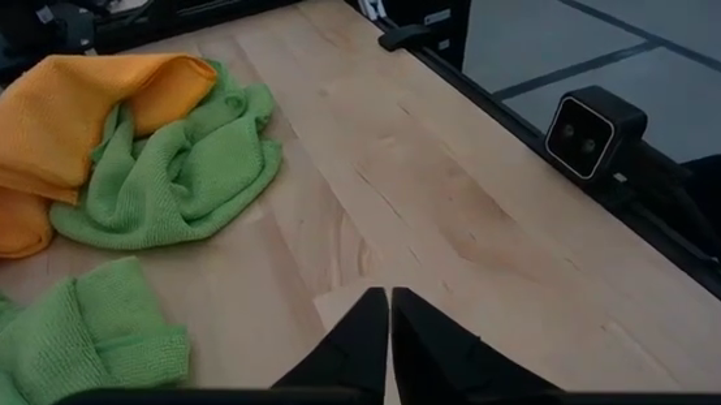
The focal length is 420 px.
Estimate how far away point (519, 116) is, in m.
0.344
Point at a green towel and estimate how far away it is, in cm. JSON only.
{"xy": [176, 181], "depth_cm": 29.6}
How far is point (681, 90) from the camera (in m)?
1.918
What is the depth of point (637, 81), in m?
1.996
